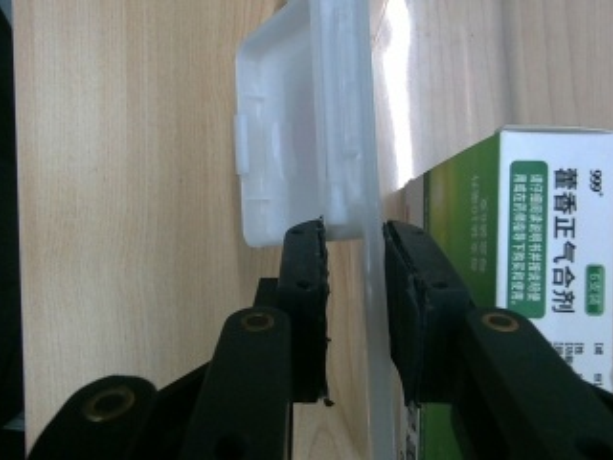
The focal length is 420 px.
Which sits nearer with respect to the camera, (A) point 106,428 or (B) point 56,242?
(A) point 106,428

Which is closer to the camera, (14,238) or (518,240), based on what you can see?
(518,240)

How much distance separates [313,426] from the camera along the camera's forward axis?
186 mm

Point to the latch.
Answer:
(242,144)

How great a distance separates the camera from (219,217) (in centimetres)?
19.0

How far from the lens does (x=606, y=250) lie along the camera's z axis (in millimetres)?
95

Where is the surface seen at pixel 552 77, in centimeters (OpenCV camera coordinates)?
(11.6, -7.2, 19.1)

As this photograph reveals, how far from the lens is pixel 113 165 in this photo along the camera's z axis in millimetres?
191

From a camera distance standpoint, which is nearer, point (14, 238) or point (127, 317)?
point (127, 317)

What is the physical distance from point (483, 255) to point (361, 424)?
0.393 ft

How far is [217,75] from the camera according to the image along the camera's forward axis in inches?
7.58

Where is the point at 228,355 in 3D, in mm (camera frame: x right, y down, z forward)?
(-12, 19, 63)

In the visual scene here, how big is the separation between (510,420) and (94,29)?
8.71 inches

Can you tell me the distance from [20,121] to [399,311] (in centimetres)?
19.5

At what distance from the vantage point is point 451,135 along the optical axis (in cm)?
19.1

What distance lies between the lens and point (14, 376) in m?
0.269

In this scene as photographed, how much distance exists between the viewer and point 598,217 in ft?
0.309

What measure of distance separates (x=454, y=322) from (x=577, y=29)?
0.192 metres
